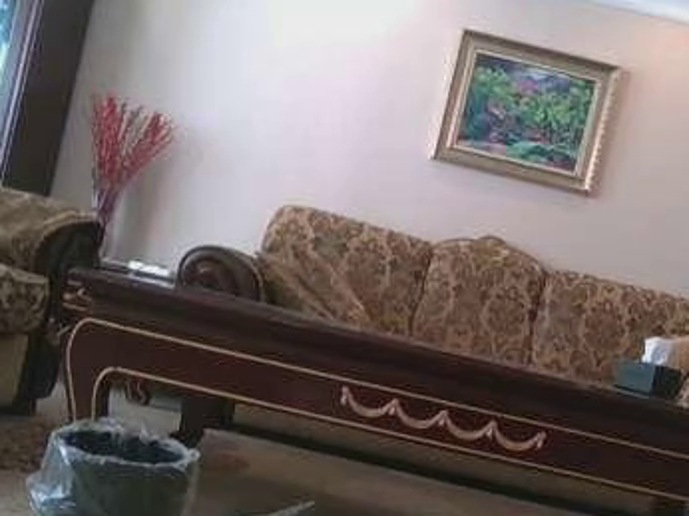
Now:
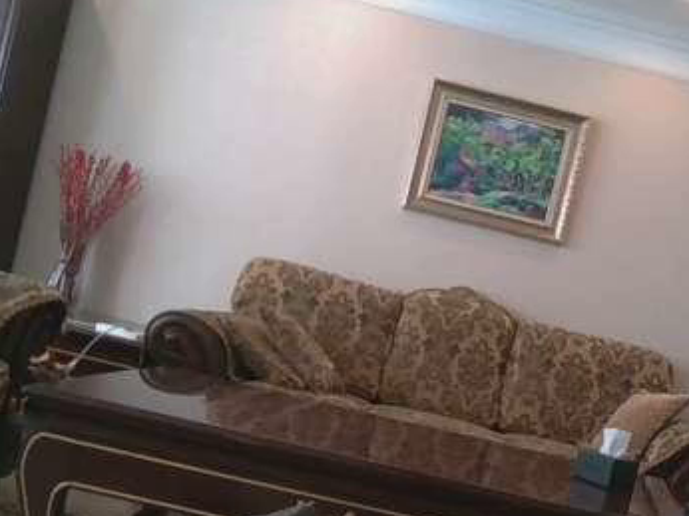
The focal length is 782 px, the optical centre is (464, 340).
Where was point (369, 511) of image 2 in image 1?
[414, 398]
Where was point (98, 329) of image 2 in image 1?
[131, 266]
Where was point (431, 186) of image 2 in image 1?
[459, 136]
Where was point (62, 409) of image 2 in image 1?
[109, 294]
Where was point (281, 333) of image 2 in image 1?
[313, 271]
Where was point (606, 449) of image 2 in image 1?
[647, 357]
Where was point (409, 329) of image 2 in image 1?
[439, 276]
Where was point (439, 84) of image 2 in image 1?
[467, 35]
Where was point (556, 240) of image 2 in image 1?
[585, 190]
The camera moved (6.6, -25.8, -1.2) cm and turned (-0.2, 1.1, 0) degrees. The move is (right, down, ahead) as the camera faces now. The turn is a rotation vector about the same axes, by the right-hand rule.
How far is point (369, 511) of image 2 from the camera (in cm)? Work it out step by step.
In image 1: (414, 398)
Lens distortion: small
With the camera's turn undone = (414, 398) rotated by (0.2, -1.1, 0) degrees = (399, 395)
Disparity in y = 395 − 511 = -116 px
Pixels from centre = 395 − 340 = 55 px
Depth = (focal length × move down − pixels from centre × move ahead) ÷ disparity = (782 × (-25.8) − 55 × (-1.2)) ÷ (-116) = (-20175.6 − (-66)) ÷ (-116) = -20109.6 ÷ (-116) = 173.4 cm
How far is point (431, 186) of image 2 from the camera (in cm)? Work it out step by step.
In image 1: (459, 136)
Lens distortion: small
With the camera's turn undone = (459, 136) rotated by (0.2, -1.1, 0) degrees = (444, 133)
Disparity in y = 133 − 186 = -53 px
Pixels from centre = 133 − 340 = -207 px
Depth = (focal length × move down − pixels from centre × move ahead) ÷ disparity = (782 × (-25.8) − (-207) × (-1.2)) ÷ (-53) = (-20175.6 − 248.4) ÷ (-53) = -20424 ÷ (-53) = 385.4 cm
